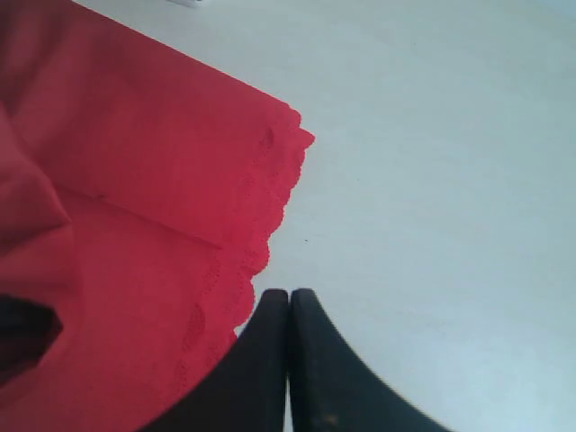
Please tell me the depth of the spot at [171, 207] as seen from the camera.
about 0.318 m
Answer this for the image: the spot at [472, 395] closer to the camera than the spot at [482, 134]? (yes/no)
yes
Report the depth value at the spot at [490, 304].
about 0.387 m
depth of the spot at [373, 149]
about 0.402 m
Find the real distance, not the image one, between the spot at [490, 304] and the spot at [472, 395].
about 0.079 m
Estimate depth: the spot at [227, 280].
about 0.314 m
